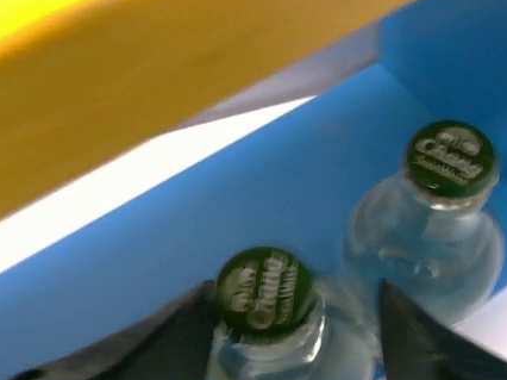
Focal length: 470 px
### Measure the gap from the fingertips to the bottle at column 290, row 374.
25 millimetres

